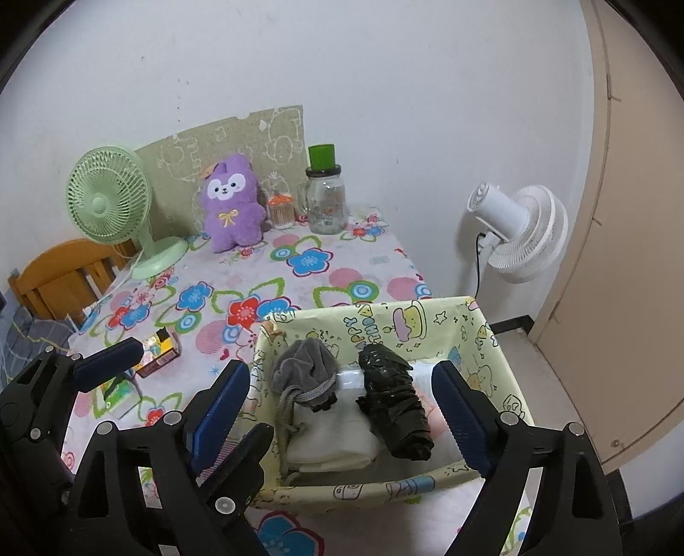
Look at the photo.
Tell me how wide the small swab jar at (281, 212) is.
59 mm
Quick one: the folded white cloth at (334, 436) or the white floor fan at (522, 231), which is farther out from the camera?
The white floor fan
Compare the yellow printed fabric basket at (428, 329) with the floral tablecloth at (299, 265): which one is closer to the camera?
The yellow printed fabric basket
Determine the distance from the floral tablecloth at (299, 265) to the small colourful box at (160, 347).
275 mm
